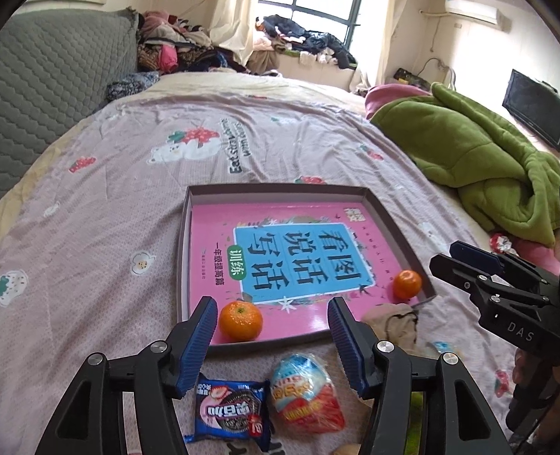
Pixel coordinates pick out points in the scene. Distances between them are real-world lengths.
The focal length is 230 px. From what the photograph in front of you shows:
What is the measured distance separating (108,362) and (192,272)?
0.193 meters

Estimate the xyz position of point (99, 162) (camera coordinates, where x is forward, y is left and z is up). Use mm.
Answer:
(356, 367, 140)

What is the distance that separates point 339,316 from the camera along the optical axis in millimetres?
100

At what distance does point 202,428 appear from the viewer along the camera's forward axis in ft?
0.394

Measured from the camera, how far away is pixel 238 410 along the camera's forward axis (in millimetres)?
138

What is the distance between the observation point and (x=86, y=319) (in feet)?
0.544

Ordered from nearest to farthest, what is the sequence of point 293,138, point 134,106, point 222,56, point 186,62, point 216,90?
1. point 293,138
2. point 134,106
3. point 216,90
4. point 186,62
5. point 222,56

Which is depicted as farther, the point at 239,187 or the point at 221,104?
the point at 221,104

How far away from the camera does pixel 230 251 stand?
280mm

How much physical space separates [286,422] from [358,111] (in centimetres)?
117.6

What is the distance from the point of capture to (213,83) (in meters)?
0.999

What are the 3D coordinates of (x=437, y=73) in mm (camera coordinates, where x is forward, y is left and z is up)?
(2183, -2248, 2245)

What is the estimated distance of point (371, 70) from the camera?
2193 millimetres

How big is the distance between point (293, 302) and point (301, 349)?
0.054 metres

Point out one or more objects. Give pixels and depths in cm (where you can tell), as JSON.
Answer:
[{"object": "green blanket", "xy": [485, 149]}, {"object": "blue cookie pack", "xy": [233, 412], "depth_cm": 13.7}, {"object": "shallow brown tray", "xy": [183, 254], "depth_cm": 24.6}, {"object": "pink book", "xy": [297, 262], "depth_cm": 28.3}, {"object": "wrapped egg-shaped sweet", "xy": [305, 393], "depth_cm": 13.5}, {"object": "beige pouch", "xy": [391, 318], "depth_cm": 18.1}]

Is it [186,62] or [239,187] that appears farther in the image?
[186,62]

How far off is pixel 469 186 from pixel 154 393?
31.01 inches

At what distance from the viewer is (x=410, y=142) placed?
0.650 meters
